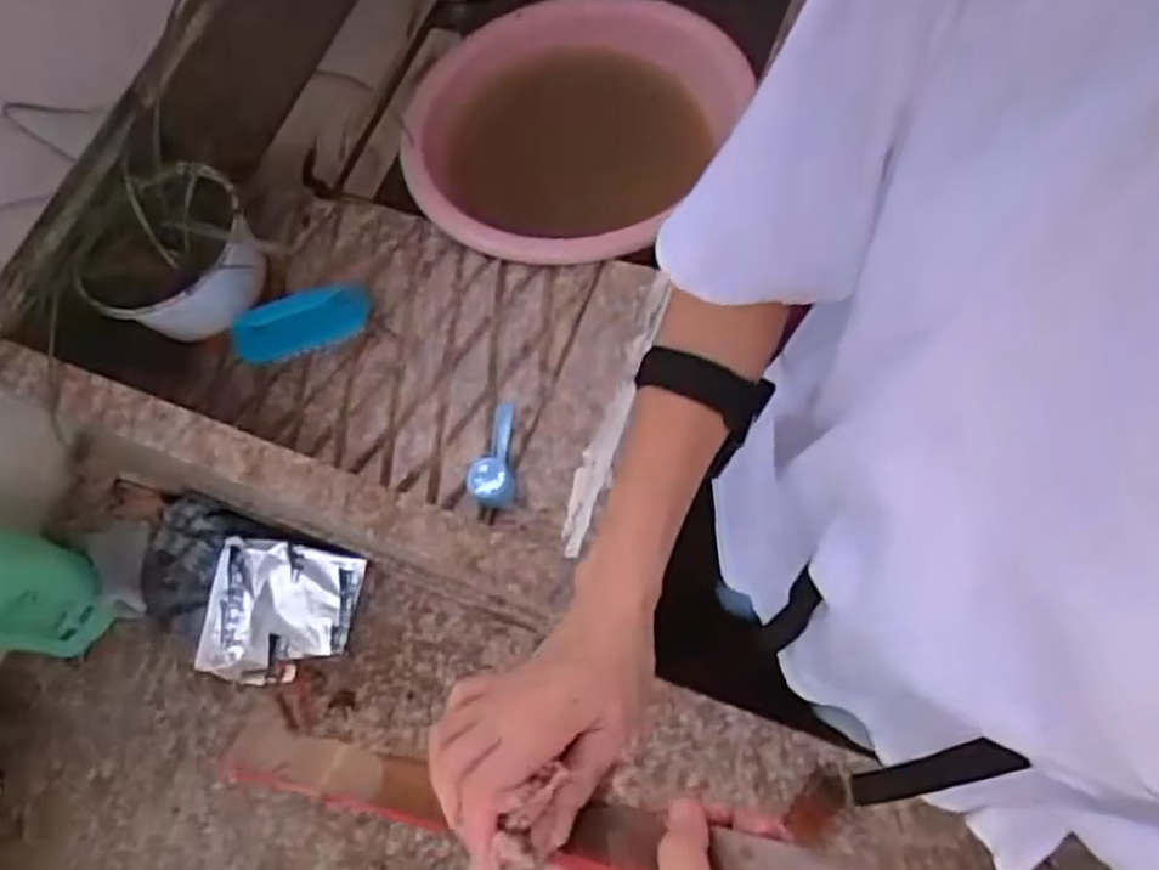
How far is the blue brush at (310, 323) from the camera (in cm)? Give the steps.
Opposite edges: (233, 344), (371, 301)
True size across the view ~ 13.1 cm
Size in pixels = sqrt((371 - 233)**2 + (344 - 301)**2) = 145 px
Focal length ~ 880 px
Distance = focal length * true size / size in pixels = 880 * 13.1 / 145 = 79.5 cm
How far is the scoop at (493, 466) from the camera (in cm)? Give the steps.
Opposite edges: (499, 404), (499, 509)
True size across the view ~ 8.7 cm
Size in pixels = 509 - 404 = 105 px
Distance = focal length * true size / size in pixels = 880 * 8.7 / 105 = 72.9 cm
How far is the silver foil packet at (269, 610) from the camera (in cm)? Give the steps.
Opposite edges: (289, 542), (255, 686)
True size across the view ~ 14.8 cm
Size in pixels = sqrt((289 - 255)**2 + (686 - 542)**2) = 148 px
Distance = focal length * true size / size in pixels = 880 * 14.8 / 148 = 88.0 cm
